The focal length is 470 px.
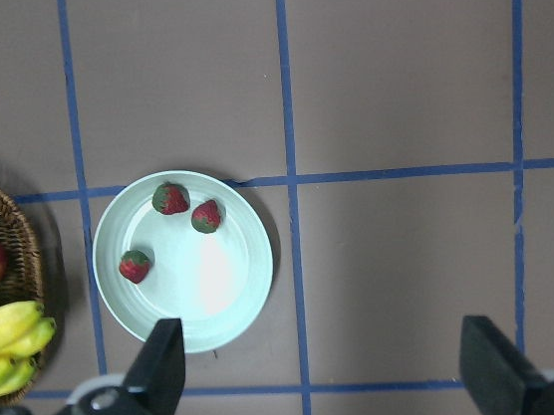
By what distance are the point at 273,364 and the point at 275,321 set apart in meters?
0.051

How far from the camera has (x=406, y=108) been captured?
489mm

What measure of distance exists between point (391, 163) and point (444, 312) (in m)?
0.175

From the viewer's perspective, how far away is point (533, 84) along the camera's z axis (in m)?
0.474

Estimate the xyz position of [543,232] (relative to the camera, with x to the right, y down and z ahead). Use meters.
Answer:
(0.283, 0.026, 0.487)

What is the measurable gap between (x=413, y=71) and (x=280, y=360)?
34.9cm

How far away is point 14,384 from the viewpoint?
1.641 feet

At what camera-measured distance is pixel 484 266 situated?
497 mm

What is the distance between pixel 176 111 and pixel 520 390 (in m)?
0.464

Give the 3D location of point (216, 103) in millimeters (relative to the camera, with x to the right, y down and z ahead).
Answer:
(-65, -113, 508)

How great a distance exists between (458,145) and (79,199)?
0.422 meters

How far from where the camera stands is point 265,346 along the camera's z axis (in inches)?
20.87

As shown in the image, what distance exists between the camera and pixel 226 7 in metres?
0.497

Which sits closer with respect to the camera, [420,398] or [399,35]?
[399,35]

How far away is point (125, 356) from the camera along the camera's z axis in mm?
549

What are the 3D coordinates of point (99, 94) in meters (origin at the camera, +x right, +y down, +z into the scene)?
(-0.196, -0.125, 0.520)

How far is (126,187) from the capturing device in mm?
529

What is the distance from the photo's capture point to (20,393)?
53.3 cm

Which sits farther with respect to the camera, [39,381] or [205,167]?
[39,381]

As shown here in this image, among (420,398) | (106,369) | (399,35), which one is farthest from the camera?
(106,369)

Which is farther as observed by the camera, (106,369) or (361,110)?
(106,369)

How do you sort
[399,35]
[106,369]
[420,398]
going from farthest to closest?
1. [106,369]
2. [420,398]
3. [399,35]

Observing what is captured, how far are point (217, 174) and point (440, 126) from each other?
0.244m
